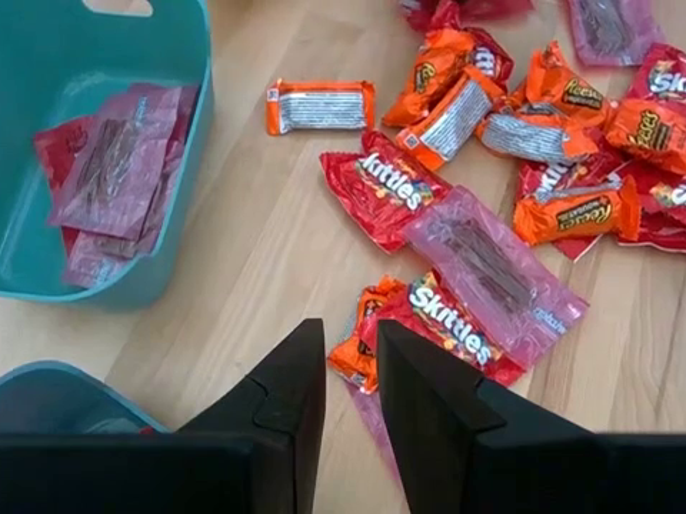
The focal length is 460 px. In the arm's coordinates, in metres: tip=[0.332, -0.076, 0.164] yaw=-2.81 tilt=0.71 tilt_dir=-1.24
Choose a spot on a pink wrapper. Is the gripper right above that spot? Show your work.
Pink wrapper: pixel (525, 306)
Spot straight below the gripper: (332, 397)
Gap right in the picture ~ 0.118 m
Gap up in the picture ~ 0.053 m
Picture right, in the arm's axes = (cos(yaw), sin(yaw)) = (cos(-2.81), sin(-2.81)) = (-0.946, -0.326)
Picture up, in the arm's axes = (-sin(yaw), cos(yaw)) = (0.326, -0.946)
Move = gap right * picture right + gap up * picture up = 0.118 * (-0.946, -0.326) + 0.053 * (0.326, -0.946) = (-0.094, -0.089) m
Target = tip + move = (0.332, -0.076) + (-0.094, -0.089) = (0.238, -0.165) m
Distance to move = sqrt((-0.094)**2 + (-0.089)**2) = 0.129 m
Lined up (within 0.02 m)? 0.129 >= 0.02, so no
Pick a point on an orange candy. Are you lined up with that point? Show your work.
Orange candy: pixel (585, 212)
Spot straight below the gripper: (332, 397)
Gap right in the picture ~ 0.154 m
Gap up in the picture ~ 0.106 m
Picture right, in the arm's axes = (cos(yaw), sin(yaw)) = (cos(-2.81), sin(-2.81)) = (-0.946, -0.326)
Picture up, in the arm's axes = (-sin(yaw), cos(yaw)) = (0.326, -0.946)
Move = gap right * picture right + gap up * picture up = 0.154 * (-0.946, -0.326) + 0.106 * (0.326, -0.946) = (-0.111, -0.150) m
Target = tip + move = (0.332, -0.076) + (-0.111, -0.150) = (0.221, -0.226) m
Distance to move = sqrt((-0.111)**2 + (-0.150)**2) = 0.187 m
Lined up (within 0.02 m)? 0.187 >= 0.02, so no
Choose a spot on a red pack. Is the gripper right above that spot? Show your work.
Red pack: pixel (679, 79)
Spot straight below the gripper: (332, 397)
Gap right in the picture ~ 0.248 m
Gap up in the picture ~ 0.213 m
Picture right, in the arm's axes = (cos(yaw), sin(yaw)) = (cos(-2.81), sin(-2.81)) = (-0.946, -0.326)
Picture up, in the arm's axes = (-sin(yaw), cos(yaw)) = (0.326, -0.946)
Move = gap right * picture right + gap up * picture up = 0.248 * (-0.946, -0.326) + 0.213 * (0.326, -0.946) = (-0.165, -0.282) m
Target = tip + move = (0.332, -0.076) + (-0.165, -0.282) = (0.167, -0.358) m
Distance to move = sqrt((-0.165)**2 + (-0.282)**2) = 0.327 m
Lined up (within 0.02 m)? 0.327 >= 0.02, so no
